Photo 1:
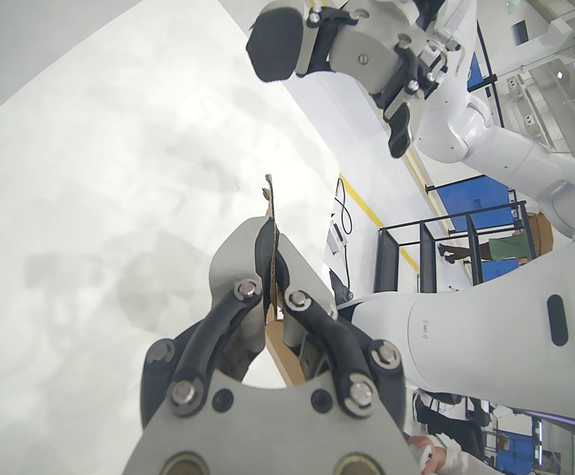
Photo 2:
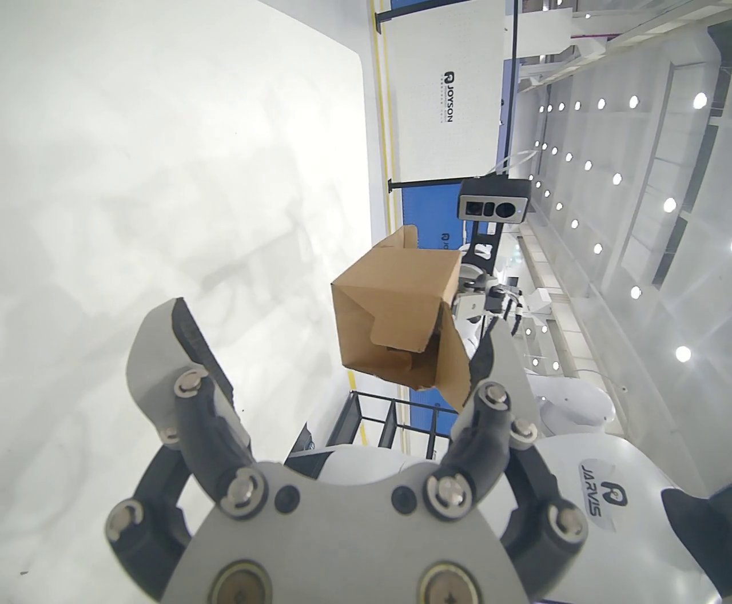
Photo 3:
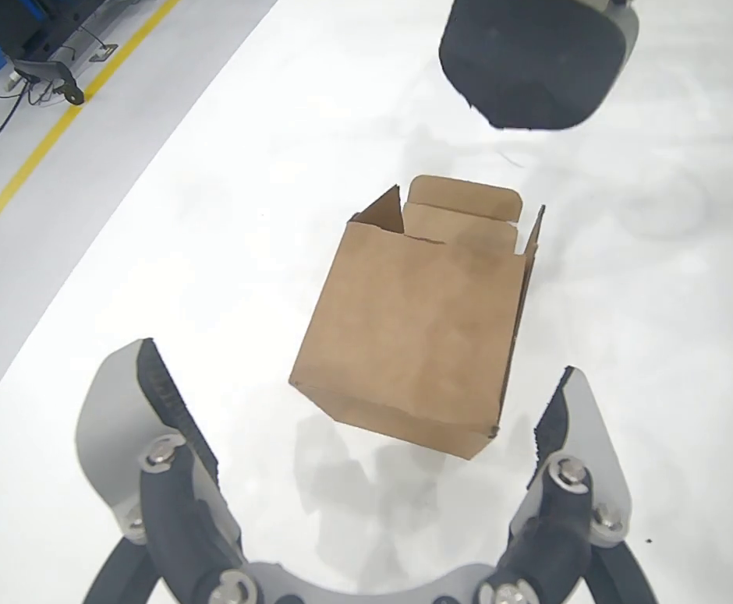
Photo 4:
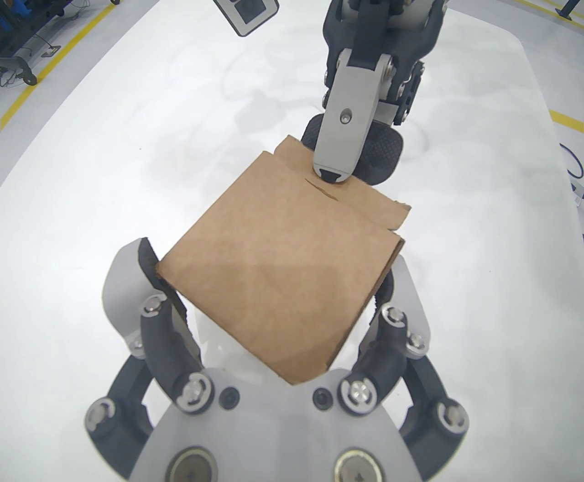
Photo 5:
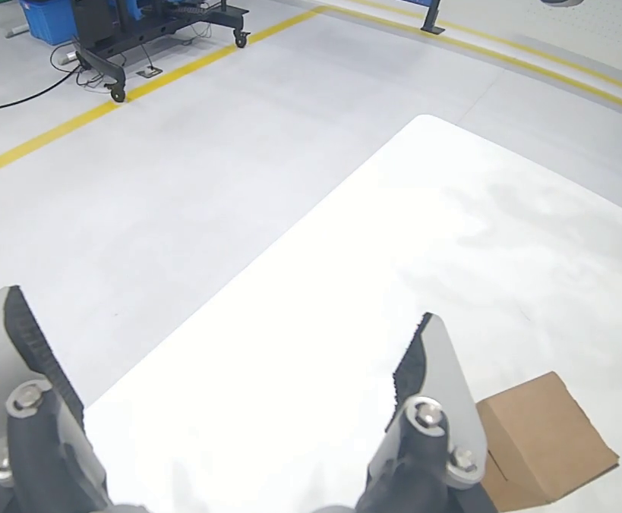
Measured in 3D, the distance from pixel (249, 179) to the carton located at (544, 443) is 141.8 centimetres.
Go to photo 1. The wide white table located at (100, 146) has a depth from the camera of 27.2 centimetres.
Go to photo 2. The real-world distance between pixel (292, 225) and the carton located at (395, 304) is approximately 26.9 centimetres.
